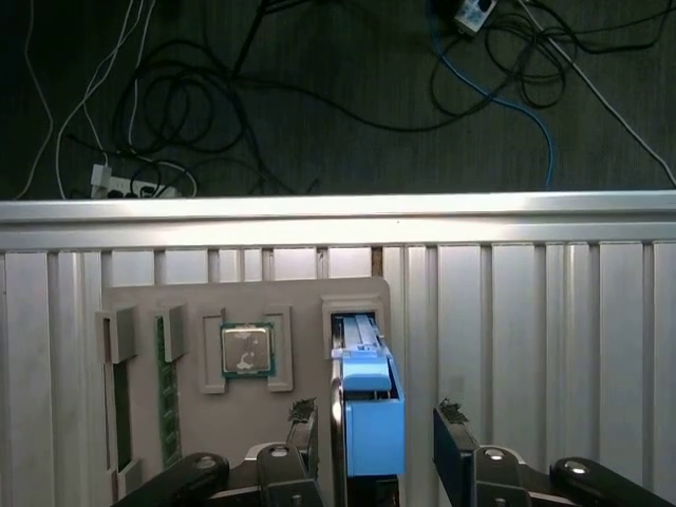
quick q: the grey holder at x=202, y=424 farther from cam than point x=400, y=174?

No

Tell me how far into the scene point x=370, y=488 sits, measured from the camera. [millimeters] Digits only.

150

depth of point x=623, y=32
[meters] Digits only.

1.112

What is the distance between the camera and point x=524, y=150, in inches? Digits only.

44.3

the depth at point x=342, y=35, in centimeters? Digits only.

112.0

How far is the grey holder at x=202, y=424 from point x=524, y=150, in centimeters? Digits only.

110.4

